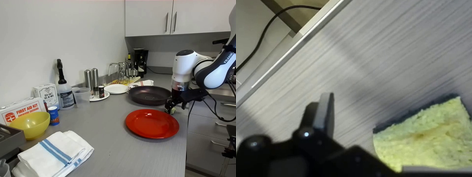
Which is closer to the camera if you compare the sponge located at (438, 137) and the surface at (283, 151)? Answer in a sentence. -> Comparing the sponge located at (438, 137) and the surface at (283, 151), the smaller distance from the camera belongs to the surface at (283, 151).
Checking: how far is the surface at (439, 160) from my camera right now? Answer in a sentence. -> From where the picture was taken, the surface at (439, 160) is about 7.2 in away.
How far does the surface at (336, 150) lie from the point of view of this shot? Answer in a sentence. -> In camera coordinates, the surface at (336, 150) has a depth of 4.2 in.
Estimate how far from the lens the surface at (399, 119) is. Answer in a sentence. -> From the lens, the surface at (399, 119) is about 7.4 in away.
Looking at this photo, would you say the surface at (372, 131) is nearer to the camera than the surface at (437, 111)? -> no
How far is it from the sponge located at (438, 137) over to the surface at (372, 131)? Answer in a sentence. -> The direct distance between the sponge located at (438, 137) and the surface at (372, 131) works out to 1.9 in.
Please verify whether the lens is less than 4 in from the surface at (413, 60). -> no
